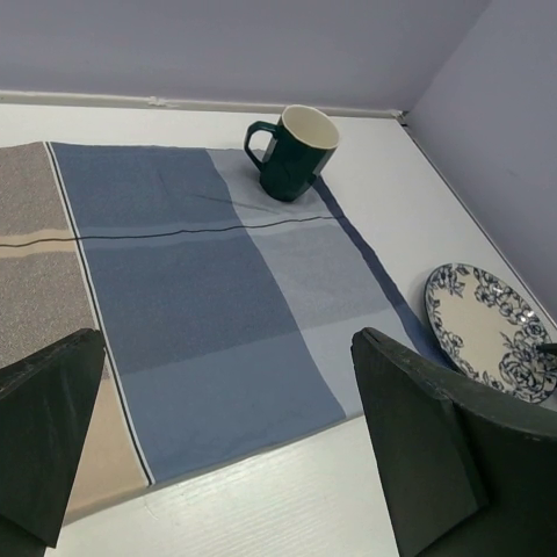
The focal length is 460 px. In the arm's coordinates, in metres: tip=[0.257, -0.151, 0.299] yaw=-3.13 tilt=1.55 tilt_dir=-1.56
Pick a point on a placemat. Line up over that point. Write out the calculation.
Placemat: pixel (228, 296)
Spot straight below the gripper: (122, 512)
Error right in the picture ≈ 0.079 m
Error up in the picture ≈ 0.225 m
Picture right, in the arm's axes = (cos(yaw), sin(yaw)) = (cos(-3.13), sin(-3.13)) = (-1.000, -0.012)
Picture up, in the arm's axes = (-sin(yaw), cos(yaw)) = (0.012, -1.000)
Move = error right × picture right + error up × picture up = 0.079 × (-1.000, -0.012) + 0.225 × (0.012, -1.000) = (-0.076, -0.226) m
Goal = tip + move = (0.257, -0.151) + (-0.076, -0.226) = (0.181, -0.377) m
Length of the move = √((-0.076)² + (-0.226)²) = 0.238 m
Lined up before moving (within 0.02 m)? 0.238 ≥ 0.02, so no
